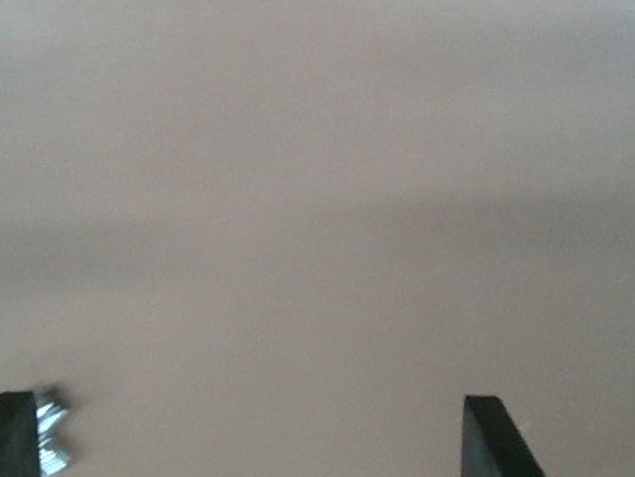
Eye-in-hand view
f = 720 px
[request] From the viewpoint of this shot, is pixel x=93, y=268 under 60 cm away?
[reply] Yes.
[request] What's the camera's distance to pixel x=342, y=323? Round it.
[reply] 38 cm.
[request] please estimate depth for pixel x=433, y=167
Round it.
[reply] 36 cm.
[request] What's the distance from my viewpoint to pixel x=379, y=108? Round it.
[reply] 35 cm.
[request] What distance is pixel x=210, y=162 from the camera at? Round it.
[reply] 36 cm.
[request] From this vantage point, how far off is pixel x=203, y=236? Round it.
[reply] 37 cm.
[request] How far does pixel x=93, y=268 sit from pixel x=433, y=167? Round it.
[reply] 18 cm.
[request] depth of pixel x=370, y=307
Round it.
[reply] 38 cm.
